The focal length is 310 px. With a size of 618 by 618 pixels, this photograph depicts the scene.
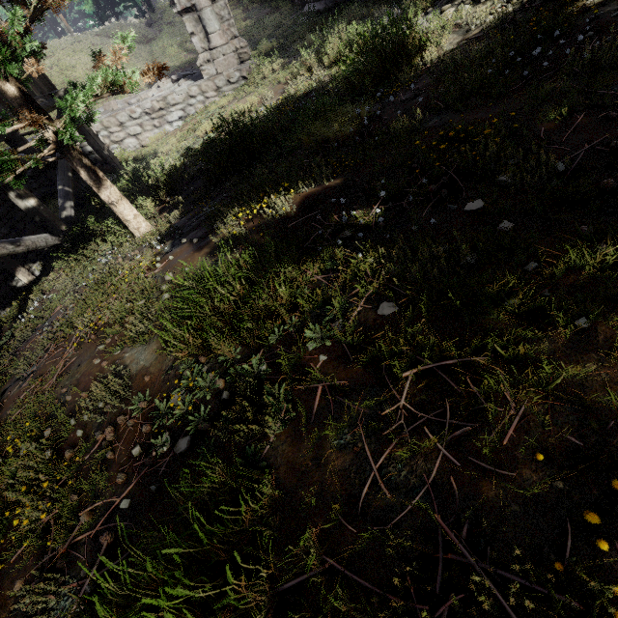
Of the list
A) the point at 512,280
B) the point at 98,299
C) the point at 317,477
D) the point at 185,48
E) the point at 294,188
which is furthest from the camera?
the point at 185,48

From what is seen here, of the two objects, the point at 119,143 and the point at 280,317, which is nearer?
the point at 280,317

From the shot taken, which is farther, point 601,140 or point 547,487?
point 601,140

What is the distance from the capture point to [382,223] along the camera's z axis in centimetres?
262

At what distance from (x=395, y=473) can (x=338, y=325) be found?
0.98 m

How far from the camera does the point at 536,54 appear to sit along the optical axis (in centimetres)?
302

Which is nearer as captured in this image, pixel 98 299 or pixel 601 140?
pixel 601 140

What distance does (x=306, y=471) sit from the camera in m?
1.64

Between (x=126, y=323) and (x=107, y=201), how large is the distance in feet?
10.1

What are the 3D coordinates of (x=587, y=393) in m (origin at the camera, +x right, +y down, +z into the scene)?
(1.16, 0.35, 1.28)

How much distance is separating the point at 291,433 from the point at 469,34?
21.9 ft

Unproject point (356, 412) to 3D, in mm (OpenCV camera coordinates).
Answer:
(269, 585, 1740)

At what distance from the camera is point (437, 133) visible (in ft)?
9.77

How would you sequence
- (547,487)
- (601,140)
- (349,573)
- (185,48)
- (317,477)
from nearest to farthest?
(547,487) → (349,573) → (317,477) → (601,140) → (185,48)

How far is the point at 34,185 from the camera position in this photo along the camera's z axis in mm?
14562

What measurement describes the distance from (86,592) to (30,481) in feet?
4.98

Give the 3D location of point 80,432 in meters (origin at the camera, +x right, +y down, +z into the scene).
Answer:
(-2.06, 1.11, 2.79)

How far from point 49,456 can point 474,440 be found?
138 inches

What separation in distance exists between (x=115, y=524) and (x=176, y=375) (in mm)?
1089

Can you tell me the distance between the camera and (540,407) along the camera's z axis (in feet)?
4.38

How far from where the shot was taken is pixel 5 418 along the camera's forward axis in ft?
12.0

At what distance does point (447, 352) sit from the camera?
1.64m

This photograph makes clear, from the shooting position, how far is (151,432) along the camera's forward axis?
8.19ft
